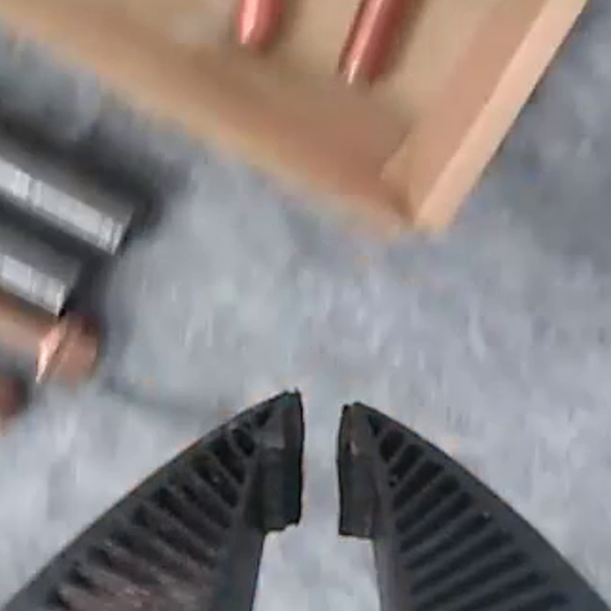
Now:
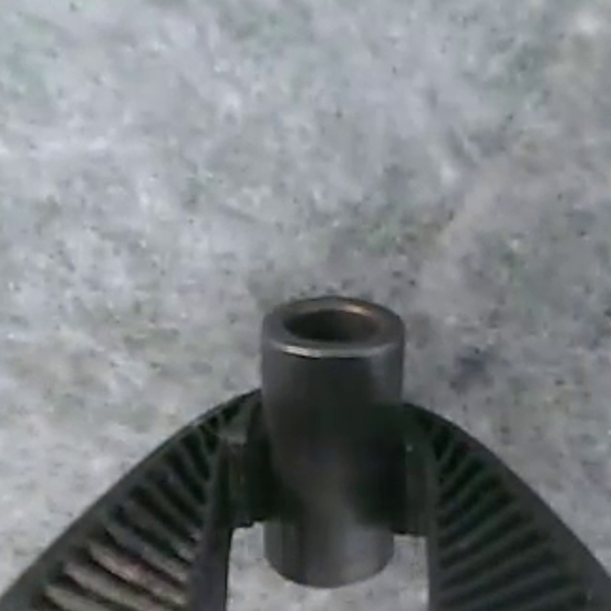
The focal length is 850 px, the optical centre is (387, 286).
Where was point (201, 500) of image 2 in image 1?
on the gripper
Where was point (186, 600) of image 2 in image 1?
on the gripper
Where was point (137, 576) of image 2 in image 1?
on the gripper
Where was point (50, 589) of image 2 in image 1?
on the gripper
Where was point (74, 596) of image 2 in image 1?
on the gripper
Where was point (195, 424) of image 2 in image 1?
on the gripper
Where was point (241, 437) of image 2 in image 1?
on the gripper
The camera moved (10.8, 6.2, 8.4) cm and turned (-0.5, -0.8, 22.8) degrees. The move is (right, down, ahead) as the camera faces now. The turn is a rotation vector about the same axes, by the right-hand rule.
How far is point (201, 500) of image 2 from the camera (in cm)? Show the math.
Same point in image 1: it moves with the camera, so can't triangulate
Estimated depth ≈ 10.1 cm
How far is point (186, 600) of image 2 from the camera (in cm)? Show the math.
Same point in image 1: it moves with the camera, so can't triangulate
Estimated depth ≈ 8.7 cm
